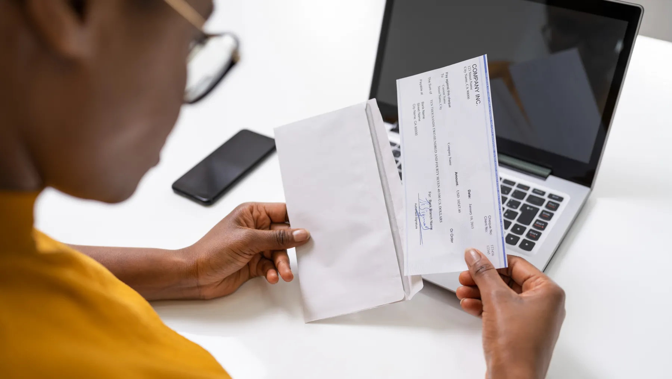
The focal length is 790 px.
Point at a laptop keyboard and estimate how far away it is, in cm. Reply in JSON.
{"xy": [520, 209], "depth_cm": 85.0}
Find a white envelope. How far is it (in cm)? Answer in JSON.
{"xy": [345, 210], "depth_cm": 79.3}
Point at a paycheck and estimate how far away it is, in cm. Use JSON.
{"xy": [449, 168], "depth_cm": 73.1}
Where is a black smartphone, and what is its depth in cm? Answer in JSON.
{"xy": [224, 166], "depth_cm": 97.8}
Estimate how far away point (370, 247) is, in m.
0.781
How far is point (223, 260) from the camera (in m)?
0.793
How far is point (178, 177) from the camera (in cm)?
96.9
